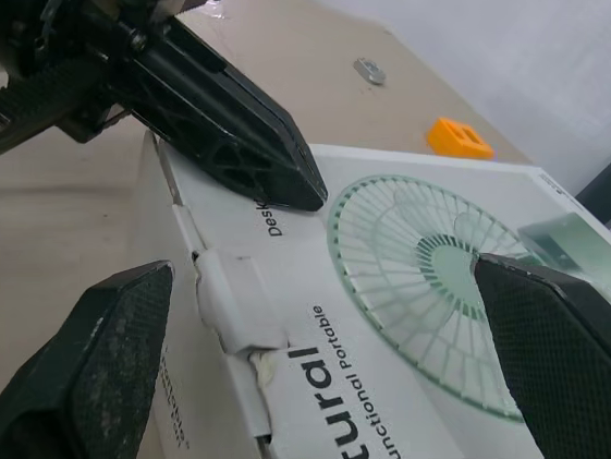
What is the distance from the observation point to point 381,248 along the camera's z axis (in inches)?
5.81

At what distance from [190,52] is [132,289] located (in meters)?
0.084

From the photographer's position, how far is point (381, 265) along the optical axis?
5.53 inches

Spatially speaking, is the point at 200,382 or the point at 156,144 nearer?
the point at 200,382

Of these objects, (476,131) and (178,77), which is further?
(476,131)

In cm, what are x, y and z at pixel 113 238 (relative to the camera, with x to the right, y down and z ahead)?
(-9.5, 0.4, 20.8)

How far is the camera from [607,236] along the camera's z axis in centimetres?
24.4

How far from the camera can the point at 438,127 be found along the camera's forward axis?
45.2 cm

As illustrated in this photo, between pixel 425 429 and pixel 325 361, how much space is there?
29mm

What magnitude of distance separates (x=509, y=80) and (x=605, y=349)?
0.720m

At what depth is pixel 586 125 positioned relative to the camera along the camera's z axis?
24.41 inches

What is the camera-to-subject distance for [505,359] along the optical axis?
0.294 ft

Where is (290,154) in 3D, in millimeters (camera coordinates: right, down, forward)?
(-5, -23, 133)

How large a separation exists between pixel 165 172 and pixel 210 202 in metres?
0.019

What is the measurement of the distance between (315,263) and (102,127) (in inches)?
3.34

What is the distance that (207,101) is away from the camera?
0.128 metres

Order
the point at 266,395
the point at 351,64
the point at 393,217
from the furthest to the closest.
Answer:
the point at 351,64, the point at 393,217, the point at 266,395

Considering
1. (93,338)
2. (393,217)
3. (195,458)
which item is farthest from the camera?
(393,217)

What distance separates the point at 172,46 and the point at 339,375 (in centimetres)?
10.5

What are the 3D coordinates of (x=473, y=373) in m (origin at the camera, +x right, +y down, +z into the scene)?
(0.048, 0.041, 0.123)

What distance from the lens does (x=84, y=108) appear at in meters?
0.133

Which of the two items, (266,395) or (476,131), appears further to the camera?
(476,131)

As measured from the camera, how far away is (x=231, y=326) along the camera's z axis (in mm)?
101
